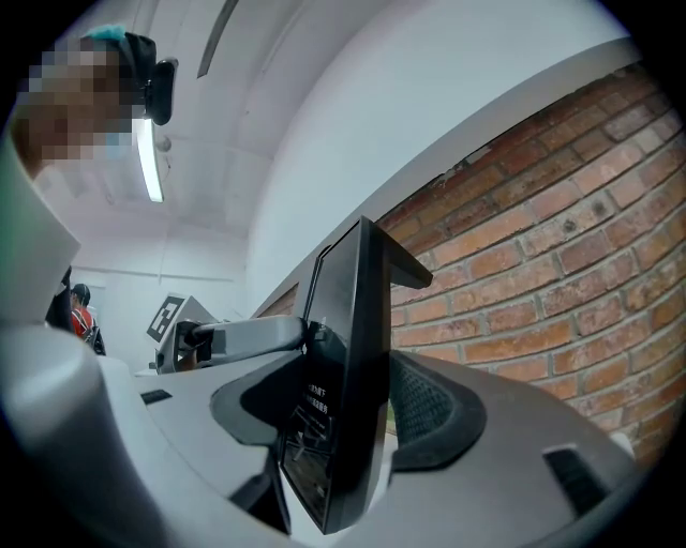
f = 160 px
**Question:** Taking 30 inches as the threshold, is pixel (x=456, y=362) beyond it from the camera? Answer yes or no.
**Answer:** No.

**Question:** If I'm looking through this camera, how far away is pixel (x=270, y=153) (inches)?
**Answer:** 62.0 inches.

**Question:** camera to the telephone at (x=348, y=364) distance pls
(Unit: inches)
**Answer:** 3.6 inches.

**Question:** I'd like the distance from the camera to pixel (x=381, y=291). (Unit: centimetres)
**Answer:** 11.1 centimetres.

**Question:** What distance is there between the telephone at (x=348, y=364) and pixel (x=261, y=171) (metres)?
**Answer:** 2.418 metres.

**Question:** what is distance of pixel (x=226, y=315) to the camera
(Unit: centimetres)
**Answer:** 234.0 centimetres.

